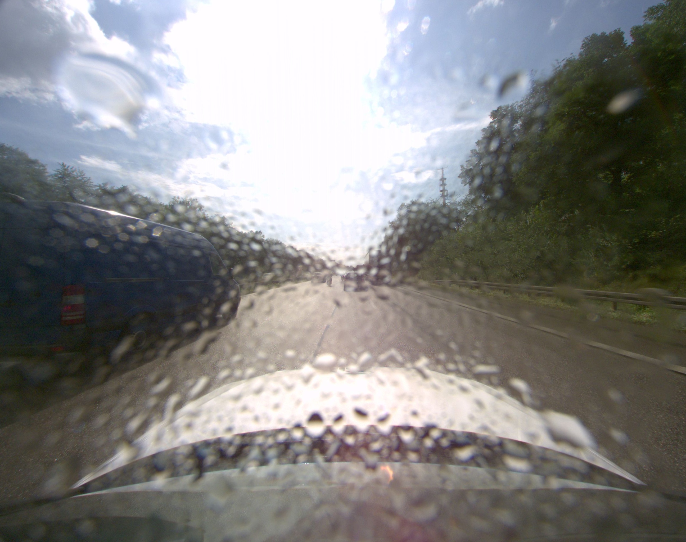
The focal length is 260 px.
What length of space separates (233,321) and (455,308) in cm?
803

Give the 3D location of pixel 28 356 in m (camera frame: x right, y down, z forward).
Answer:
(-3.89, 1.05, 3.13)

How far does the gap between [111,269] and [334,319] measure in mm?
5606

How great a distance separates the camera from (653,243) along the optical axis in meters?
11.1

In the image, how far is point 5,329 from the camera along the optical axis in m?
3.03

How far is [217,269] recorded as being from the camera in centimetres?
756

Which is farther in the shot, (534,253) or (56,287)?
(534,253)

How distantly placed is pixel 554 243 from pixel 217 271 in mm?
16835

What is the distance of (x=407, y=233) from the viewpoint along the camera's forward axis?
5430 cm

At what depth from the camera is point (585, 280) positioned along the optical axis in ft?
41.4

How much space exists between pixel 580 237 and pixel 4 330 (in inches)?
740

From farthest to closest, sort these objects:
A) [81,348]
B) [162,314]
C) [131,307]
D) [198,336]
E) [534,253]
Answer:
[534,253] → [198,336] → [162,314] → [131,307] → [81,348]

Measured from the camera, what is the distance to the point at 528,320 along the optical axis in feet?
24.5

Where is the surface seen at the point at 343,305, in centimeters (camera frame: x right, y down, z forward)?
(-21, 158, 1133)

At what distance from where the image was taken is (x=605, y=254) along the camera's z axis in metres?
12.6

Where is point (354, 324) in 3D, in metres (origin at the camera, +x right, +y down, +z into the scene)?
(0.21, 1.56, 7.42)

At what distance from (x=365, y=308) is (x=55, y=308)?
848 centimetres

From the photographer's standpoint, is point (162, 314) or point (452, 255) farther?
point (452, 255)

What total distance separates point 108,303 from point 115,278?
441 mm

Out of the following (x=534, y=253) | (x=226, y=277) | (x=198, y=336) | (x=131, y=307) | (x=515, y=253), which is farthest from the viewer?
(x=515, y=253)

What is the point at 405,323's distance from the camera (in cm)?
739

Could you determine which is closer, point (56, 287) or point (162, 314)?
point (56, 287)

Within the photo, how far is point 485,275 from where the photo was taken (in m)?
21.0
